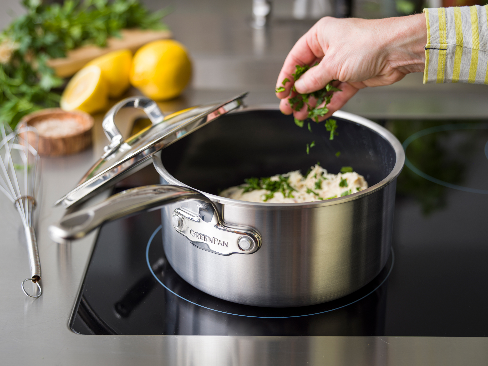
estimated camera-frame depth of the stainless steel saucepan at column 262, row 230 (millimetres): 516
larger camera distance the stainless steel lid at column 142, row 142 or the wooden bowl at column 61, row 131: wooden bowl
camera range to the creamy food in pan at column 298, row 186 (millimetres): 678
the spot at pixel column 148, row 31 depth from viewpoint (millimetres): 1023
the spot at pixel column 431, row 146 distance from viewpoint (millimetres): 804
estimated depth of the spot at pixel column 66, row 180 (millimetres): 734
